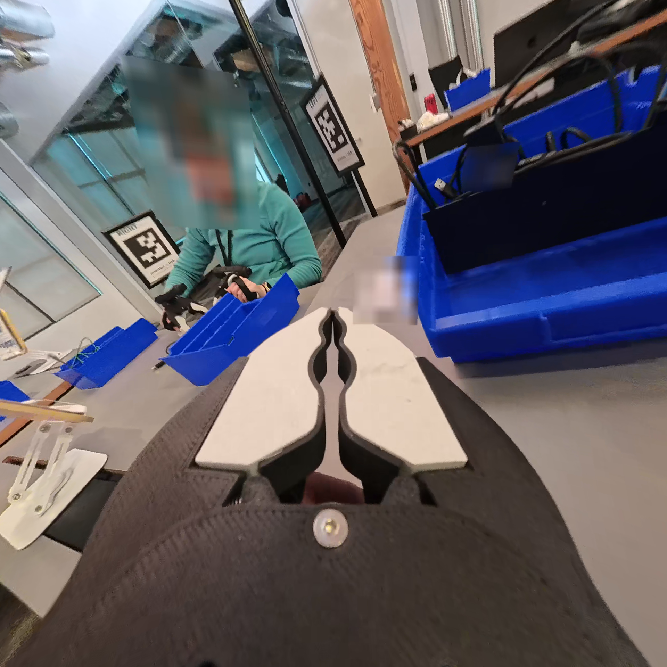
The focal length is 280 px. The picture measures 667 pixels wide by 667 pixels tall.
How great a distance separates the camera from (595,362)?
17.4cm

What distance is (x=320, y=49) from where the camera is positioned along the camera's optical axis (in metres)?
3.111

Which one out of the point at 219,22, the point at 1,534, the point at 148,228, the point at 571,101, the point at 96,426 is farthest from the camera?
the point at 219,22

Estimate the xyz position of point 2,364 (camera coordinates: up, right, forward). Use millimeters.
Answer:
(-356, -3790, 3208)

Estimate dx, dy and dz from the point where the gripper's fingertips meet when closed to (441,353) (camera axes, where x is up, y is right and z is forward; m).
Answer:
(-0.024, 0.075, 0.052)

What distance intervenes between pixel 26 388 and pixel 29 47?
11.318 feet

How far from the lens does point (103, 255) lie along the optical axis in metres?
4.061

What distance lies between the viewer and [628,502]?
0.396 ft

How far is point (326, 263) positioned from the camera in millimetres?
3187

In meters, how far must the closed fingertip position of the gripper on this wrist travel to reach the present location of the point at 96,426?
0.882

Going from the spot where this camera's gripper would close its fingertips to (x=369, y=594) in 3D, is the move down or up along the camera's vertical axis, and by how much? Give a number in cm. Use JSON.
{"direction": "down", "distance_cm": 4.9}

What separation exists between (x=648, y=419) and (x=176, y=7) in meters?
4.004

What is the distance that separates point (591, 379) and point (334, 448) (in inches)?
6.68

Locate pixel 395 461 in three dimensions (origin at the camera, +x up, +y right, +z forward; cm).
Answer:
(-2.9, 1.4, 6.4)

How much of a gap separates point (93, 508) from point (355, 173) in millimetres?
1299

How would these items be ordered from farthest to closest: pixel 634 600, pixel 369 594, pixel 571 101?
pixel 571 101
pixel 634 600
pixel 369 594

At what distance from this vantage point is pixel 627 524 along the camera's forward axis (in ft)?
0.382

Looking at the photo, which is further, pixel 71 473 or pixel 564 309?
pixel 71 473

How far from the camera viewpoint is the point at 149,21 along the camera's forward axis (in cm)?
234.3

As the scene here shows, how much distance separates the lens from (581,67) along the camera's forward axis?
1200 millimetres

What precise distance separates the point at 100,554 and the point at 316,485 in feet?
0.321

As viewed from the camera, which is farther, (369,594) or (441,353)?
(441,353)

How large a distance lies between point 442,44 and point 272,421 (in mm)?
4688

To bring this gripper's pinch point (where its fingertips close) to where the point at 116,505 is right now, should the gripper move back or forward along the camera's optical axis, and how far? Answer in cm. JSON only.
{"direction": "back", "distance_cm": 8.7}

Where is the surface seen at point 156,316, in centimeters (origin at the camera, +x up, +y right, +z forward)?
(27.3, -293.8, 463.5)

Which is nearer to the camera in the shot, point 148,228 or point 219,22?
point 148,228

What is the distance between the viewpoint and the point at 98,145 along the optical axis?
14.406ft
